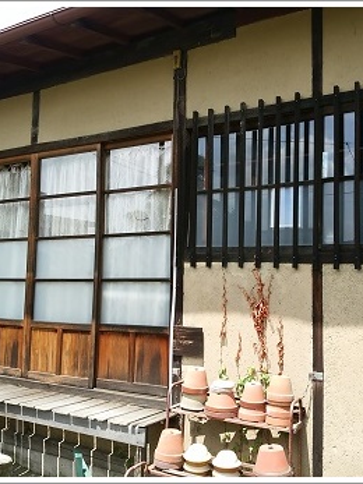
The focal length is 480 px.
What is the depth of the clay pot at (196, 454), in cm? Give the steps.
Endpoints: (182, 456), (212, 456)
True span ≈ 15.8 cm
Span in the image = 212 - 182 = 30 px
Depth = focal length * true span / span in the image = 480 * 15.8 / 30 = 252.8 cm
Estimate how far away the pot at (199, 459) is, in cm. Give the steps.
Endpoints: (197, 442), (197, 475)
True span ≈ 17.2 cm
Span in the image = 475 - 442 = 33 px
Depth = focal length * true span / span in the image = 480 * 17.2 / 33 = 250.2 cm
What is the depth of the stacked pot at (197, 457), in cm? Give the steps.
Endpoints: (197, 442), (197, 475)
True span ≈ 17.3 cm
Span in the image = 475 - 442 = 33 px
Depth = focal length * true span / span in the image = 480 * 17.3 / 33 = 251.6 cm
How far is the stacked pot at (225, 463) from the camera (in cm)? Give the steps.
Endpoints: (211, 463), (242, 463)
True span ≈ 15.4 cm
Span in the image = 242 - 211 = 31 px
Depth = focal length * true span / span in the image = 480 * 15.4 / 31 = 238.5 cm
